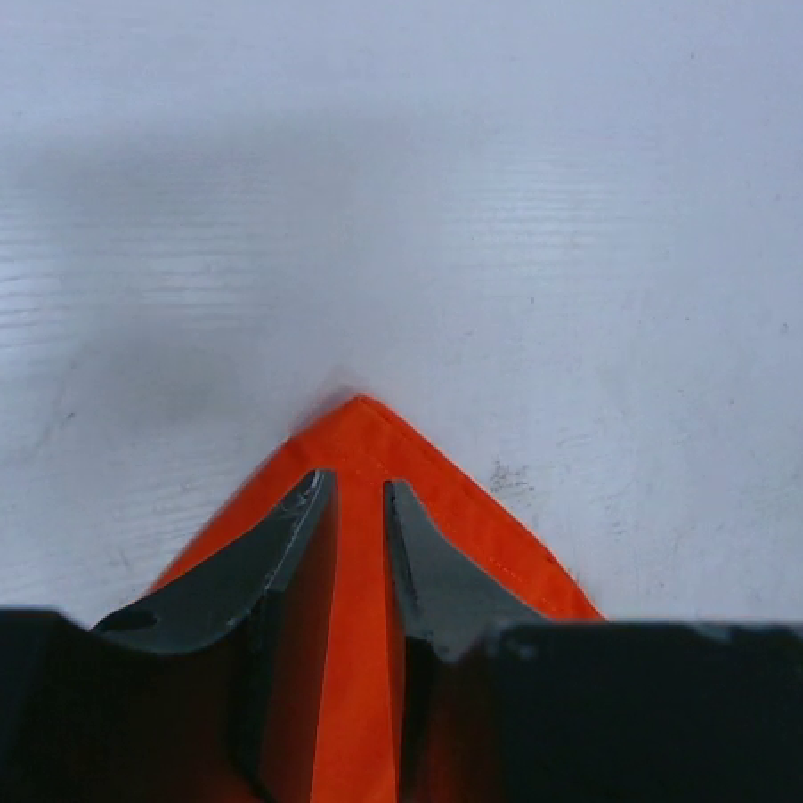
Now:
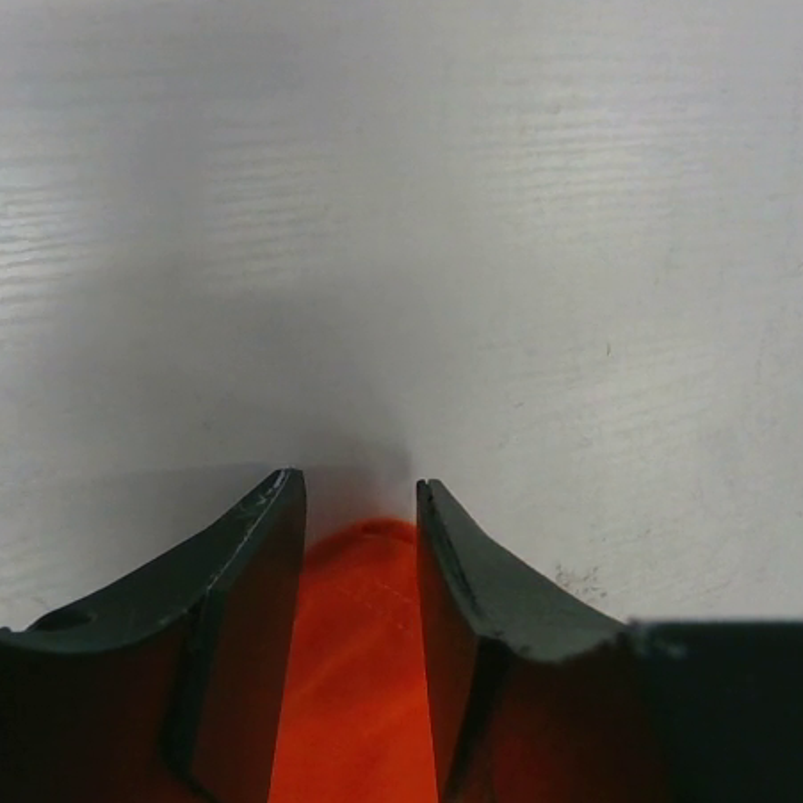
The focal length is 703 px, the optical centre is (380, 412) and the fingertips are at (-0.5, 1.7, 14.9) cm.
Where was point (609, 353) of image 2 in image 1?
[533, 303]
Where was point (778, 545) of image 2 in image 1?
[662, 466]
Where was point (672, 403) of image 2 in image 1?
[578, 344]
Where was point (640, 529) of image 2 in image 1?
[557, 440]
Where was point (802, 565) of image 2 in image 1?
[681, 485]
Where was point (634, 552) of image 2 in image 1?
[553, 457]
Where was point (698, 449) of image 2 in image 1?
[599, 382]
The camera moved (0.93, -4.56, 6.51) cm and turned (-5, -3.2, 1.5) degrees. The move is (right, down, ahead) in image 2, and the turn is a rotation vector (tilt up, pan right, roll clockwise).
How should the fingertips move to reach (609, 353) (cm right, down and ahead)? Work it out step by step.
Same point in image 1: (533, 303)
Lens distortion: small
With the camera's turn undone = (533, 303) rotated by (5, 3.2, -1.5) degrees = (574, 232)
Disparity in y = 232 - 353 = -121 px
Pixels from centre = 232 - 412 = -180 px
Depth = (focal length * move down - pixels from centre * move ahead) / disparity = (703 * (-4.56) - (-180) * 6.51) / (-121) = (-3205.68 - (-1171.8)) / (-121) = -2033.88 / (-121) = 16.8 cm
Right of the camera = (x - centre x) * depth / focal length = (609 - 380) * 16.8 / 703 = 5.5 cm
Down from the camera = (y - centre y) * depth / focal length = (353 - 412) * 16.8 / 703 = -1.4 cm
From the fingertips = (right, down, depth) - fingertips = (5.5, -1.4, 16.8) - (-0.5, 1.7, 14.9) = (6.0, -3.1, 1.9) cm
Between the fingers? no
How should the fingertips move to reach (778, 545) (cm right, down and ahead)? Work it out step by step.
Same point in image 1: (662, 466)
Lens distortion: small
With the camera's turn undone = (662, 466) rotated by (5, 3.2, -1.5) degrees = (708, 397)
Disparity in y = 397 - 545 = -148 px
Pixels from centre = 397 - 412 = -15 px
Depth = (focal length * move down - pixels from centre * move ahead) / disparity = (703 * (-4.56) - (-15) * 6.51) / (-148) = (-3205.68 - (-97.65)) / (-148) = -3108.03 / (-148) = 21.0 cm
Right of the camera = (x - centre x) * depth / focal length = (778 - 380) * 21.0 / 703 = 11.9 cm
Down from the camera = (y - centre y) * depth / focal length = (545 - 412) * 21.0 / 703 = 4.0 cm
From the fingertips = (right, down, depth) - fingertips = (11.9, 4.0, 21.0) - (-0.5, 1.7, 14.9) = (12.4, 2.3, 6.1) cm
Between the fingers? no
